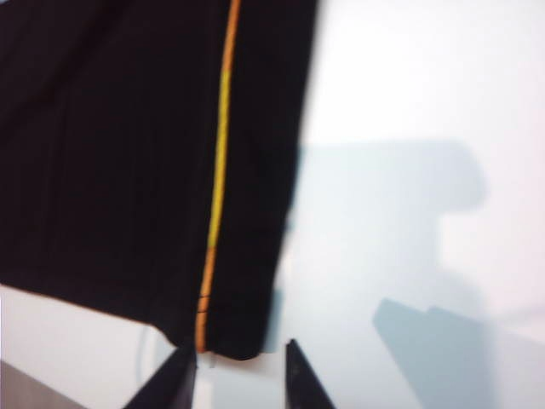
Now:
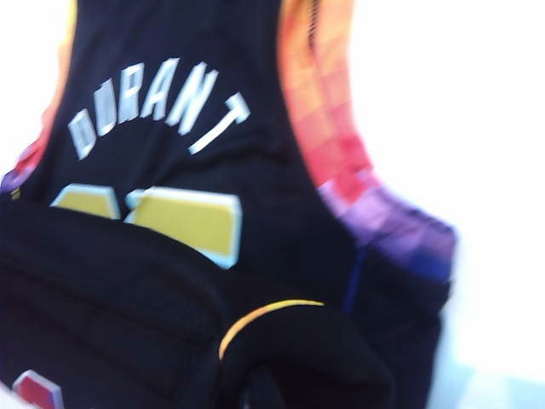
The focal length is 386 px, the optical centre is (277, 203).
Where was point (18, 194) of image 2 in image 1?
out of view
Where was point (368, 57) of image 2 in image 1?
out of view
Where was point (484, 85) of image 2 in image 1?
out of view
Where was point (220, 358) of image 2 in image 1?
on the gripper
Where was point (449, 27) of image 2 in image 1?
out of view
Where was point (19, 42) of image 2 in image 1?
out of view
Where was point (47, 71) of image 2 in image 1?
out of view
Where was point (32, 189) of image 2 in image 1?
out of view
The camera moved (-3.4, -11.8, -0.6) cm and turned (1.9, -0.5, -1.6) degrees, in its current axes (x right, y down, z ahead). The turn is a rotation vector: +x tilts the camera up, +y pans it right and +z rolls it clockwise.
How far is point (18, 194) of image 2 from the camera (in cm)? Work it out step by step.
Match in image 1: out of view, so can't triangulate
Estimated depth ≈ 37.7 cm
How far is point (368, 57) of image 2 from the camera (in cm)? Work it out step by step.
Match in image 1: out of view, so can't triangulate
Estimated depth ≈ 19.9 cm
